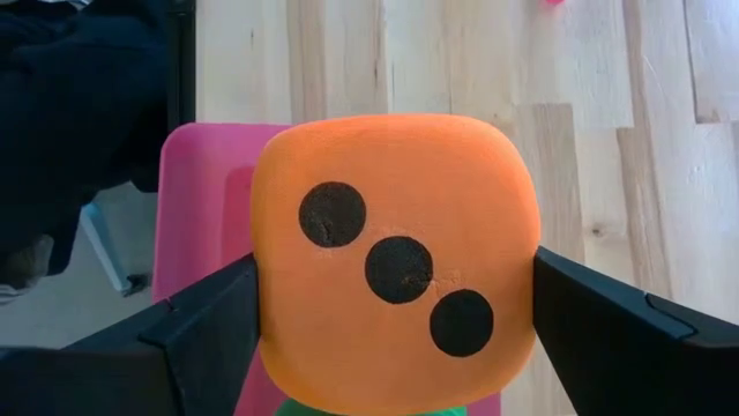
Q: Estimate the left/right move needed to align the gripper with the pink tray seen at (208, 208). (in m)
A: left 0.116
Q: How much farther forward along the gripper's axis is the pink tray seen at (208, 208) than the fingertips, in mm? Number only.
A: 134
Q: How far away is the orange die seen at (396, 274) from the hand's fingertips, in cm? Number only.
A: 1.8
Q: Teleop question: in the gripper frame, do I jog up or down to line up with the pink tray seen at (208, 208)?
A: down
